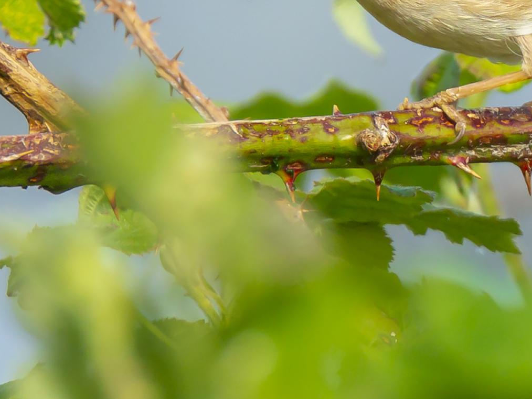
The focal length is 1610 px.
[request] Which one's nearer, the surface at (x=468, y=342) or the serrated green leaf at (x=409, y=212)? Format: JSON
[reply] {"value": "surface at (x=468, y=342)"}
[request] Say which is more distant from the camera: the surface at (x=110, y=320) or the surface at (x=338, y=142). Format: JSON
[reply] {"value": "surface at (x=338, y=142)"}
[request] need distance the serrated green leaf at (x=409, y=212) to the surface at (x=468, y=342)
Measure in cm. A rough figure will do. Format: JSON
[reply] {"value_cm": 15}
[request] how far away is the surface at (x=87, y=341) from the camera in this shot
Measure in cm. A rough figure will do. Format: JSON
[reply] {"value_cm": 27}
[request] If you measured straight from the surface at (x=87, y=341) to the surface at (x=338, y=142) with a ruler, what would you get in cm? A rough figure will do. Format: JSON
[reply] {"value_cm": 14}
